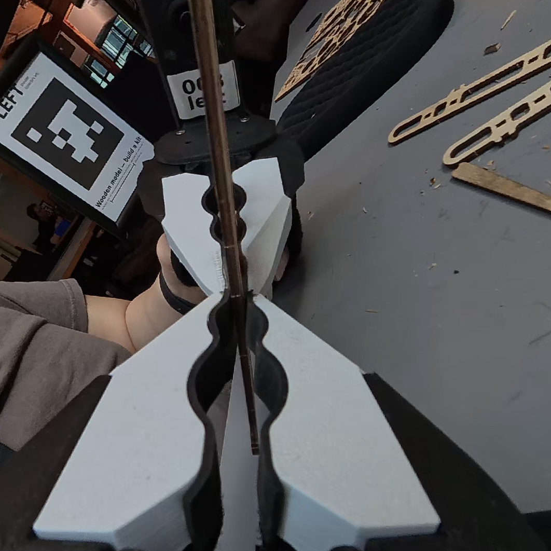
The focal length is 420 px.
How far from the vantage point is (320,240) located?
11.50 inches

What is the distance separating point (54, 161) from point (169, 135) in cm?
62.4

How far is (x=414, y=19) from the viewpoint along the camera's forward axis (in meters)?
0.34

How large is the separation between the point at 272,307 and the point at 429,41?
298mm

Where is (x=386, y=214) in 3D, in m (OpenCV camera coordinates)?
(0.062, -0.033, 0.252)

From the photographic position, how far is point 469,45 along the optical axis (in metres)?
0.30

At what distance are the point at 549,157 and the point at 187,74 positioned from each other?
7.27 inches

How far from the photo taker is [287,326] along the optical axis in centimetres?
11.2

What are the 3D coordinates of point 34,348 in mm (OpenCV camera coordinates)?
(-202, 62, 329)

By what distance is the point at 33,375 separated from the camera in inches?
12.24

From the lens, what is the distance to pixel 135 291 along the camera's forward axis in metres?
3.41

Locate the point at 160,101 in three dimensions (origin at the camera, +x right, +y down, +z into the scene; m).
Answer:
(-0.363, -0.519, 1.342)

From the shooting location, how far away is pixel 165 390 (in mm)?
86

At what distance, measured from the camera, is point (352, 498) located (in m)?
0.07

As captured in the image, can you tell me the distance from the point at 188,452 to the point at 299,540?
0.02m

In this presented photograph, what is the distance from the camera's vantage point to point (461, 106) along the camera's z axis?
0.26 metres
